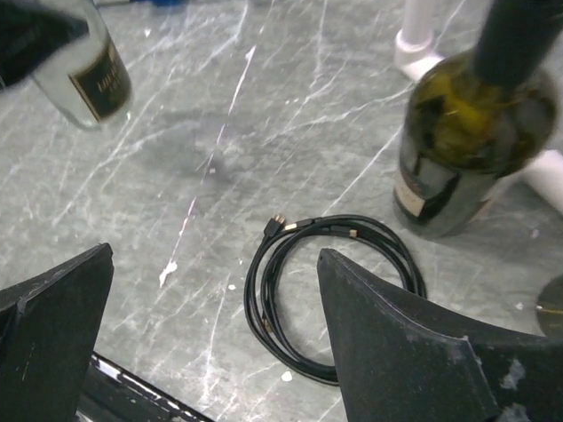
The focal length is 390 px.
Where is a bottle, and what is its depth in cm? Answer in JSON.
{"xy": [483, 104], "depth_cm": 18.3}
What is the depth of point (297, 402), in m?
0.373
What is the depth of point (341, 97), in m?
0.440
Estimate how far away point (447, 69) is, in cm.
20.2
